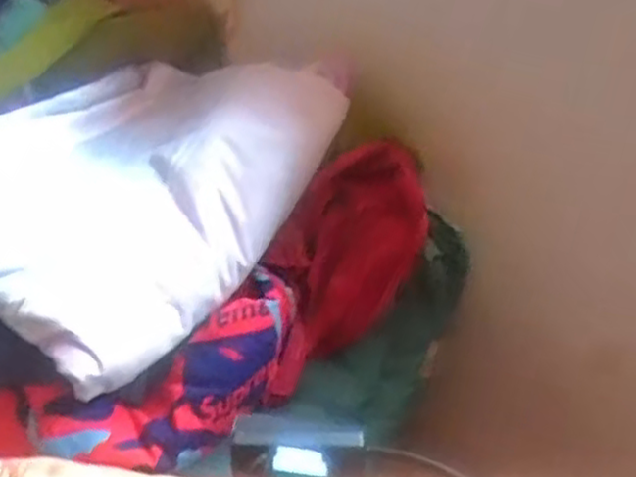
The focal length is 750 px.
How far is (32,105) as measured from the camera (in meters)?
0.808

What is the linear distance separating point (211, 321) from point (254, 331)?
0.132ft

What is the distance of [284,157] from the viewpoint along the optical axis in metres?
0.737

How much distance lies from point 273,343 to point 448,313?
0.231 meters

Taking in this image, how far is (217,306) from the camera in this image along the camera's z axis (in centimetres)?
66.0

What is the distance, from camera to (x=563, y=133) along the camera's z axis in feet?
2.335

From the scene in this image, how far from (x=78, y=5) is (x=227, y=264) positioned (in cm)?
35.6

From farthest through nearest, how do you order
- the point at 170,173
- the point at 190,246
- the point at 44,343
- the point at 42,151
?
the point at 42,151 → the point at 170,173 → the point at 190,246 → the point at 44,343

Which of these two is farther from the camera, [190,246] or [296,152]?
[296,152]

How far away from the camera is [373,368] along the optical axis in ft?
2.657

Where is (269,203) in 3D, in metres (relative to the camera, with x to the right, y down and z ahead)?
(-0.046, -0.034, 0.716)

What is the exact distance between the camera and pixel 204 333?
647 millimetres

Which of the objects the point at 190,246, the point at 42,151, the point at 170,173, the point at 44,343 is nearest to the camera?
the point at 44,343

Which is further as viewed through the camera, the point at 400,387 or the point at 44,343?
the point at 400,387

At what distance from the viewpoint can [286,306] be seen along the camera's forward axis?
2.297ft

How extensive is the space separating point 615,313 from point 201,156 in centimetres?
48.7

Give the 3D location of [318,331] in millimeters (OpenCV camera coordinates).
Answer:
(1, 98, 793)

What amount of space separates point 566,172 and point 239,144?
1.017 ft

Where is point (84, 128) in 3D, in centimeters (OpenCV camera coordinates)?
(-26.5, -12.5, 84.3)

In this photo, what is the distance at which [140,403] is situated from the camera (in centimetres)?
65.8

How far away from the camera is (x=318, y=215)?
0.762 metres

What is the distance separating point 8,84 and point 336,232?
0.394m
